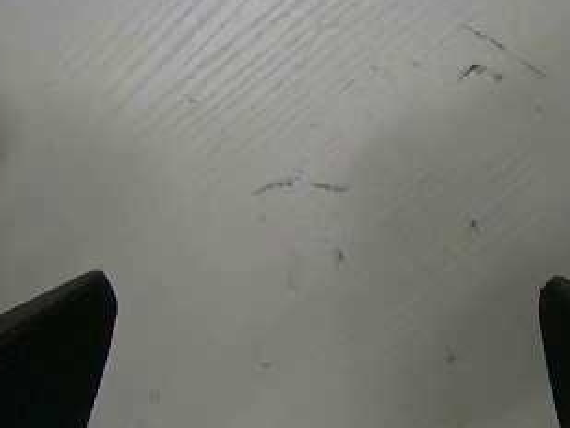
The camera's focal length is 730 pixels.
**Question:** How far off is the spot at pixel (283, 425) from whoever took this picture (millimeters)?
**Answer:** Roughly 285 mm.

**Question:** Estimate the distance between the camera and the spot at pixel (240, 404). (Unit: millimeters)
**Answer:** It's about 289 mm away.

**Question:** What distance separates the spot at pixel (59, 240) from the camera (millimeters)?
**Answer:** Maybe 298 mm.

**Question:** depth from camera for the spot at pixel (456, 96)
(Unit: millimeters)
**Answer:** 247 mm from the camera.

